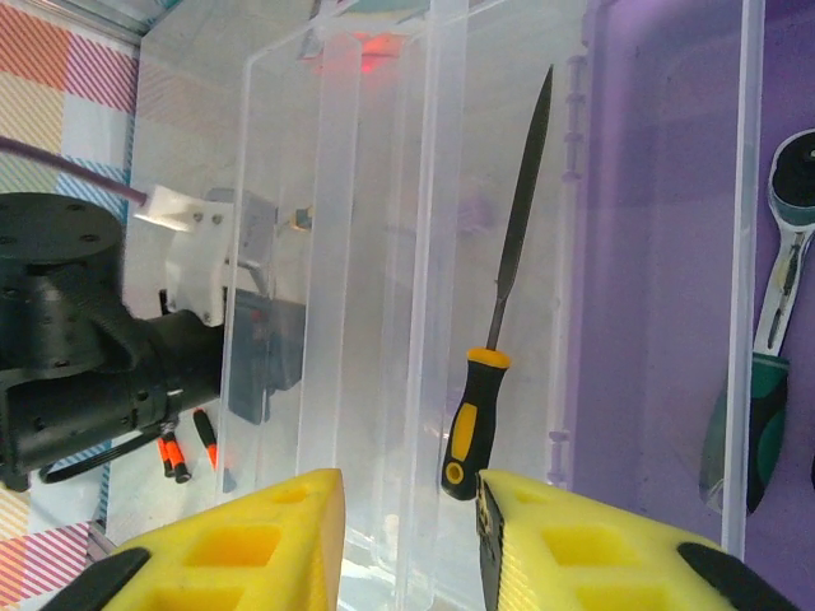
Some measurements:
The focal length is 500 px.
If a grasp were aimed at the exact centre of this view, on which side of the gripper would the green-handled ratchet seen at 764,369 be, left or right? Right.
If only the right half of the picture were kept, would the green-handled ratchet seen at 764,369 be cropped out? No.
